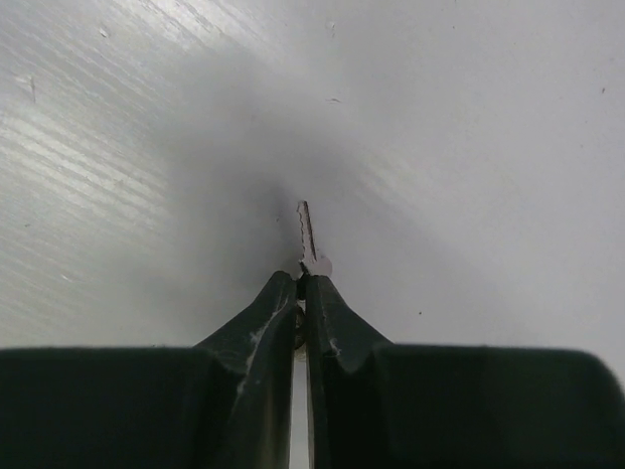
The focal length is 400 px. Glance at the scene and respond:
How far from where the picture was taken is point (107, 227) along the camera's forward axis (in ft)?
0.43

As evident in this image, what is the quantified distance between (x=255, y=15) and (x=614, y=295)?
0.23 metres

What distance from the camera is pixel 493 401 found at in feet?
0.10

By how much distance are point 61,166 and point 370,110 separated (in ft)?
0.34

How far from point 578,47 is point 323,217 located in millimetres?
120

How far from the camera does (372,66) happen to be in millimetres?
135

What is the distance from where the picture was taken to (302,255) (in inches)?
6.04

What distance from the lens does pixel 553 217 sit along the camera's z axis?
181 millimetres

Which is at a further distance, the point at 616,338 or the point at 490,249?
the point at 616,338

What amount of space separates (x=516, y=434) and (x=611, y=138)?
0.19 m

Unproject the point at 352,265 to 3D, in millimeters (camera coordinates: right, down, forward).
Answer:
(16, 12, 161)

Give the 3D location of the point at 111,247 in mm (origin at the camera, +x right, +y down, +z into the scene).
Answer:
(-69, 4, 133)

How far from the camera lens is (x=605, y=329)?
0.22 meters

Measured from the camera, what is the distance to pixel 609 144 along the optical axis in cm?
17.4

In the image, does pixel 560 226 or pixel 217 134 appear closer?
pixel 217 134

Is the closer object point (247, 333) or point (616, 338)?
point (247, 333)

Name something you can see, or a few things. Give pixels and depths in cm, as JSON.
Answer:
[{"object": "key", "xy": [307, 235], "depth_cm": 14.6}]

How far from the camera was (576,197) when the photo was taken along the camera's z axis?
180mm
